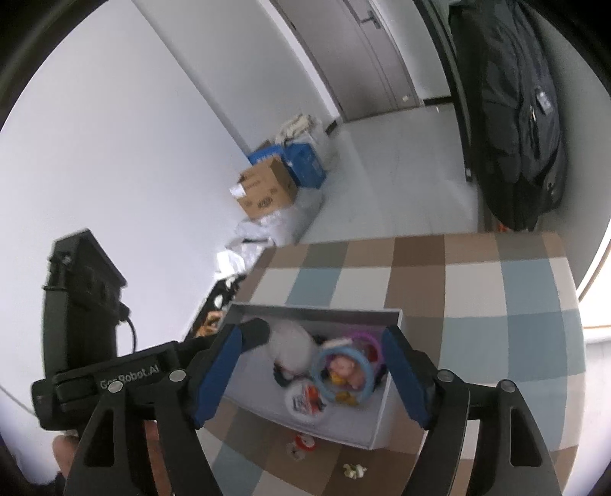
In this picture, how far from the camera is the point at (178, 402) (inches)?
About 2.5 in.

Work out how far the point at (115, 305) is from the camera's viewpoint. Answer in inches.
That's 5.7 in.

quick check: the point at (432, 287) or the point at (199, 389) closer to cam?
Going with the point at (199, 389).

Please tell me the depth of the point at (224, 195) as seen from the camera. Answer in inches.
Approximately 44.7 in.

